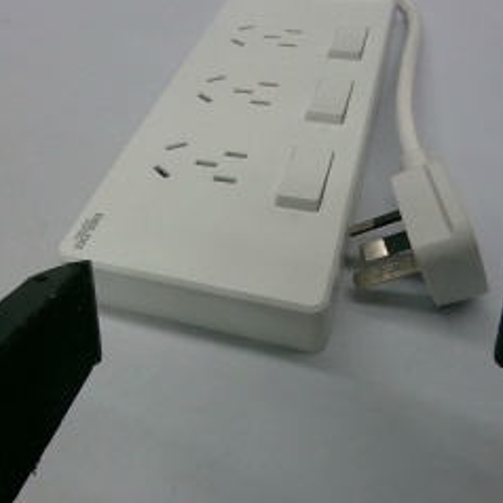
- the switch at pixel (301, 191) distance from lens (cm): 14.8
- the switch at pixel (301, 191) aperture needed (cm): 1.3
